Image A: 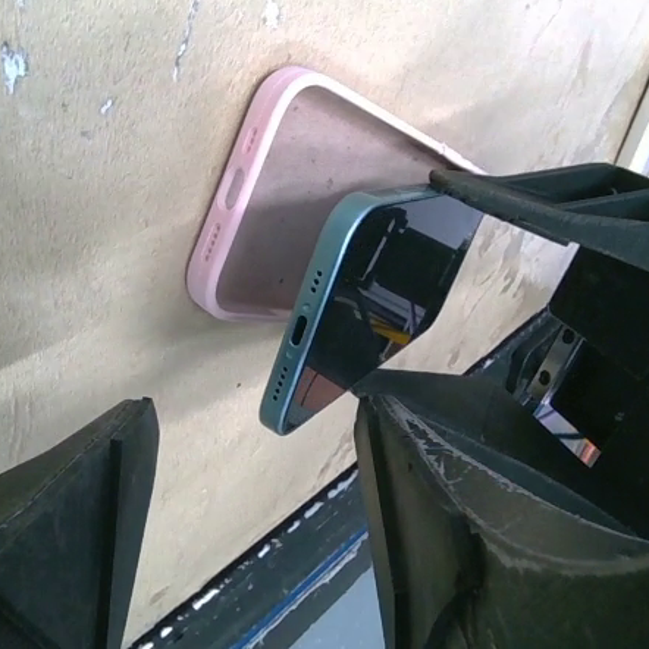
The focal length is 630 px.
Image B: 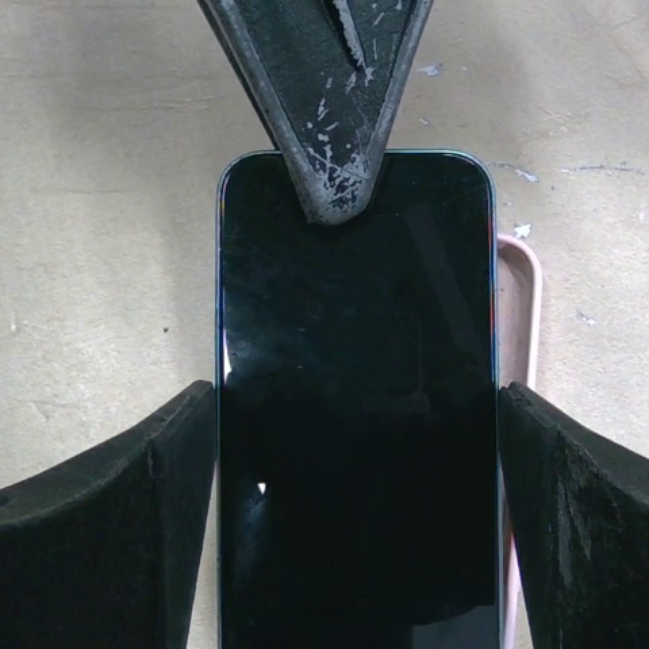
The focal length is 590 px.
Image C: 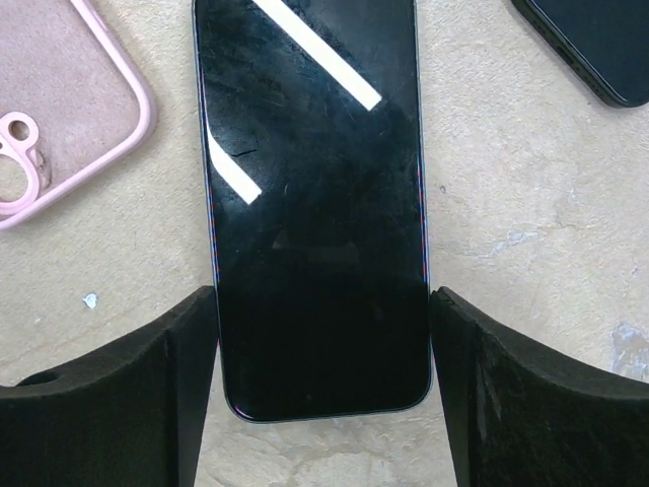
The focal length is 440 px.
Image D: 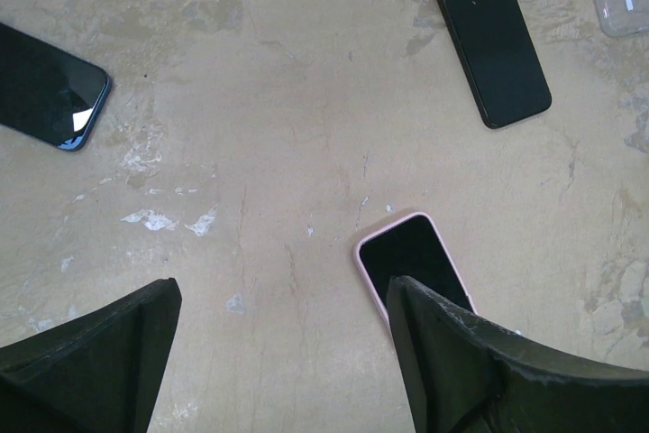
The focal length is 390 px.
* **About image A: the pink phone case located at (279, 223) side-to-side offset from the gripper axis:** 0.4 centimetres right.
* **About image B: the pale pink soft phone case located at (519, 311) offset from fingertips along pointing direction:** 4.5 centimetres.
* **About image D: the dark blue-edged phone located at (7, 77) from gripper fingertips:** 29.2 centimetres.
